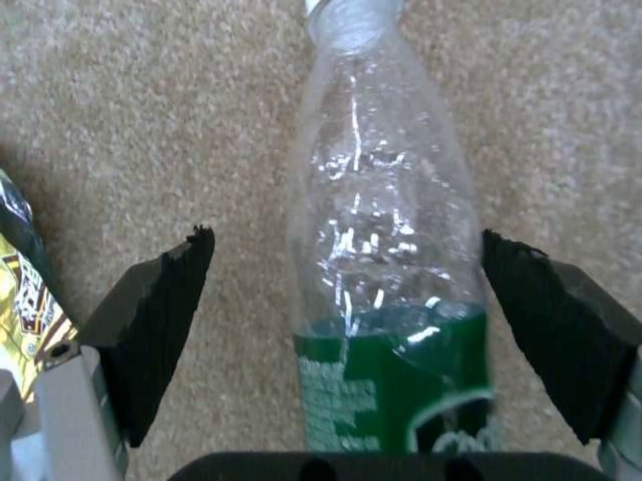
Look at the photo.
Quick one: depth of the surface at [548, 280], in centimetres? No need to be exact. 9 centimetres
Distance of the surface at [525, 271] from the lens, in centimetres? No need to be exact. 10 centimetres
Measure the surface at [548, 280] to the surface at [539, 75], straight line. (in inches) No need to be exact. 3 inches
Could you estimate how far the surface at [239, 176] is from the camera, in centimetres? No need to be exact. 13 centimetres
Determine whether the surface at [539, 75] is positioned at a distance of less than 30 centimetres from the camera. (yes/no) yes
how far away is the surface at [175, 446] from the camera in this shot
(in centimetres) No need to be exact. 13 centimetres
